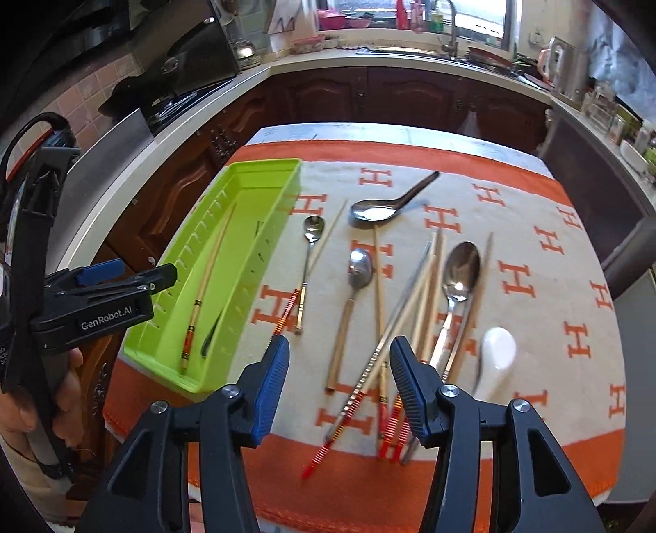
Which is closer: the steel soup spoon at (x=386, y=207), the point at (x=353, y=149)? steel soup spoon at (x=386, y=207)
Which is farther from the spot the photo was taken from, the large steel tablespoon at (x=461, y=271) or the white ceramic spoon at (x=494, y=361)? large steel tablespoon
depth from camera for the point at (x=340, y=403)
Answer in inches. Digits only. 7.7
